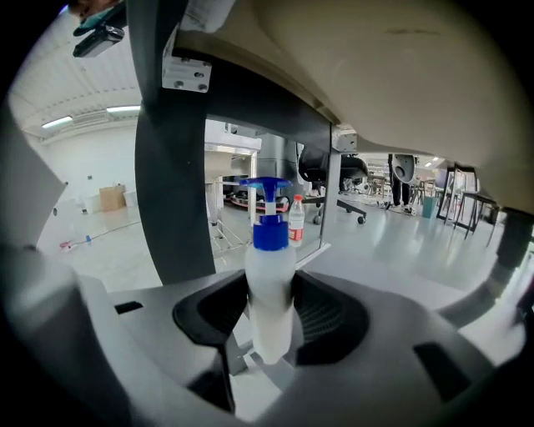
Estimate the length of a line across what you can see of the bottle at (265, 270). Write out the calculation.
Actual size ≈ 3.8 cm
Edges: (245, 271), (295, 269)
Size in pixels = sqrt((295 - 245)^2 + (271 - 269)^2) = 50 px
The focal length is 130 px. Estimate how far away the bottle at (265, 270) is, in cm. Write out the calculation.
Distance from the camera = focal length * actual size / size in pixels = 130 * 3.8 / 50 = 9.9 cm
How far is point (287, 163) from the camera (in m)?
1.093
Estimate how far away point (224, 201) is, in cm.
151.4
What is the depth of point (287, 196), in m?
1.160
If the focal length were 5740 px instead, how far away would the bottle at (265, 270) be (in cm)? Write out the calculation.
Distance from the camera = focal length * actual size / size in pixels = 5740 * 3.8 / 50 = 436.2 cm
